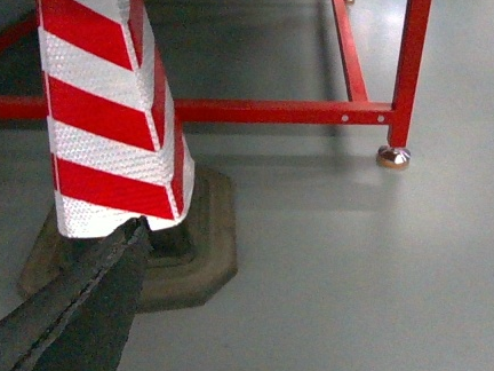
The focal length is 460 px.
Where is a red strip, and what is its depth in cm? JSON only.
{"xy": [68, 18], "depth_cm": 61.1}
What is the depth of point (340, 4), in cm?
175.6
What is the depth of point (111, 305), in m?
0.085
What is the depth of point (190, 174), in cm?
86.7
